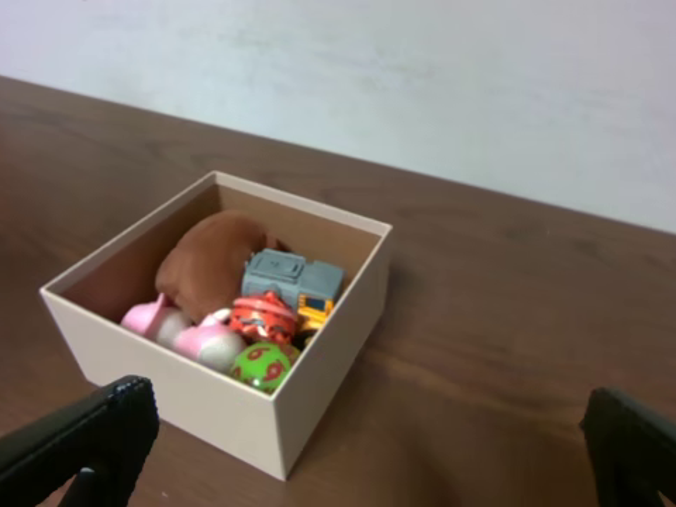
distance, fingertips to the brown toy:
298 mm
lateral correction for the box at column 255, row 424:
left
depth to the box:
278 mm
gripper line to the box, vertical (wrist cam):
down by 140 mm
